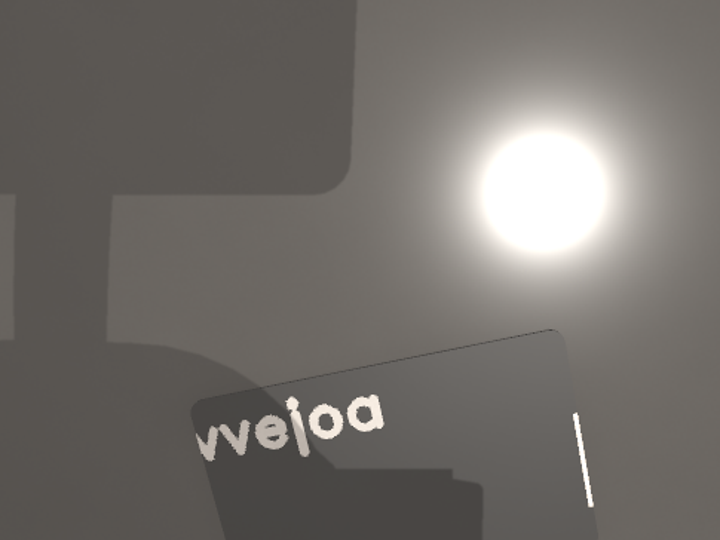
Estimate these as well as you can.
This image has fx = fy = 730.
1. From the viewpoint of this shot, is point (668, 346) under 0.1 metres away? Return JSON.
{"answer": false}
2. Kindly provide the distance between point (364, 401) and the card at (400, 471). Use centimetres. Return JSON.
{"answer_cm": 1.9}
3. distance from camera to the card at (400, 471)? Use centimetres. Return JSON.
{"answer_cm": 16.6}
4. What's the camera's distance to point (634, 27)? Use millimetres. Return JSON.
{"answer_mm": 149}
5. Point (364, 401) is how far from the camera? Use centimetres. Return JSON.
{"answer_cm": 16.4}
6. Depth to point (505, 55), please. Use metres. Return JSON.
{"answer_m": 0.151}
